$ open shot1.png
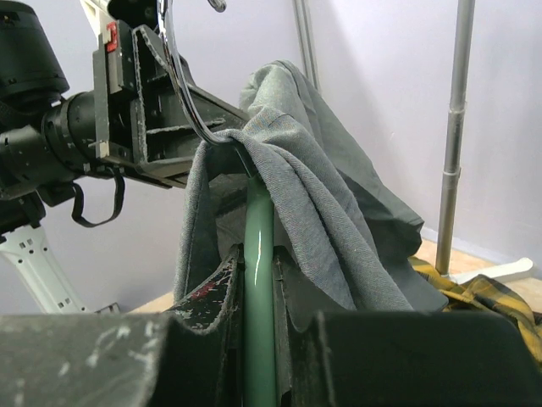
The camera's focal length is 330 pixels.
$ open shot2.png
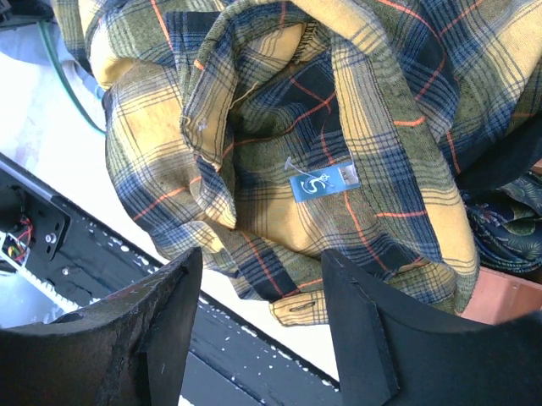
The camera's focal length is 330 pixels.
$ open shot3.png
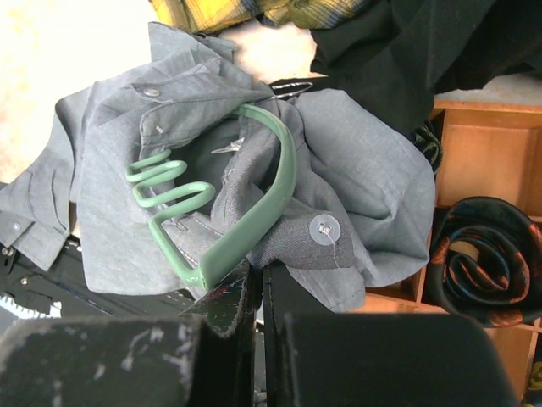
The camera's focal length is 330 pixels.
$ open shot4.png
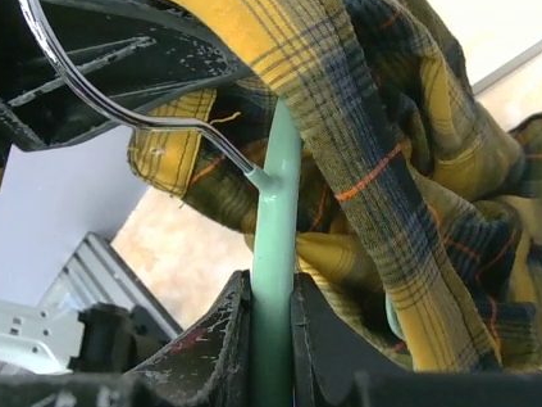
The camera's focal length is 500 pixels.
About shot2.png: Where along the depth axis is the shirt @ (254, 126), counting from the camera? Maybe 9 in.
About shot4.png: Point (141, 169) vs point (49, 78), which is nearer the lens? Point (49, 78) is nearer the lens.
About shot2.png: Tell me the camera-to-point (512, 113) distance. I'd say 7 in.
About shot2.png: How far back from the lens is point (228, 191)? 8 in.
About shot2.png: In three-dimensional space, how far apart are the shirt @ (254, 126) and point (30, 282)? Around 18 in, point to point.
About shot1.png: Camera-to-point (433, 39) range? Roughly 26 in from the viewpoint.
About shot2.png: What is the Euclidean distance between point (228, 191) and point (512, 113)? Best guess: 6 in.
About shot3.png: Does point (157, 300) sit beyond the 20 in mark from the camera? Nope.
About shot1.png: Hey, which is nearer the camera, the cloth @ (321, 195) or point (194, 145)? The cloth @ (321, 195) is closer to the camera.
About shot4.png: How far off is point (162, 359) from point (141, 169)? The distance is about 4 in.
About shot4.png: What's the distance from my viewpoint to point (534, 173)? Its depth is about 17 in.
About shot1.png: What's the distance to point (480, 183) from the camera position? Its depth is about 28 in.
